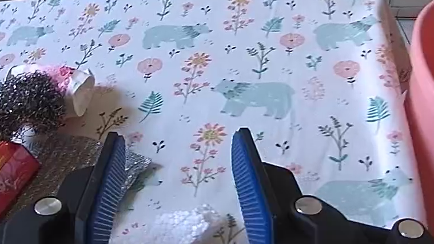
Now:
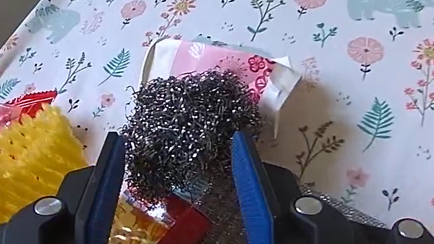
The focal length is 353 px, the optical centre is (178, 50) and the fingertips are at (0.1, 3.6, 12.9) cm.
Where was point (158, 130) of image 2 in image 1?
out of view
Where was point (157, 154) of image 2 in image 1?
out of view
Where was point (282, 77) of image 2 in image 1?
[77, 76]
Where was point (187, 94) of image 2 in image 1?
[14, 86]
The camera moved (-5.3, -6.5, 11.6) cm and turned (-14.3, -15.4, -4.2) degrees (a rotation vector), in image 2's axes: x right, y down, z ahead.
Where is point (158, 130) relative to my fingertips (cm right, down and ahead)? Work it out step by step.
In image 1: out of view, so can't triangulate
Estimated depth ≈ 14.5 cm
Right of the camera = (x - centre x) · depth / focal length = (158 - 178) · 14.5 / 353 = -0.8 cm
Down from the camera = (y - centre y) · depth / focal length = (130 - 50) · 14.5 / 353 = 3.3 cm
From the fingertips = (right, down, depth) - fingertips = (-0.8, 3.3, 14.5) - (0.1, 3.6, 12.9) = (-0.9, -0.3, 1.6) cm
Between the fingers? no
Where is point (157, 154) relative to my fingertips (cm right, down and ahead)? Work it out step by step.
In image 1: out of view, so can't triangulate
Estimated depth ≈ 14.1 cm
Right of the camera ≈ -0.9 cm
Down from the camera ≈ 4.3 cm
From the fingertips = (right, down, depth) - fingertips = (-0.9, 4.3, 14.1) - (0.1, 3.6, 12.9) = (-1.0, 0.7, 1.2) cm
Between the fingers? maybe
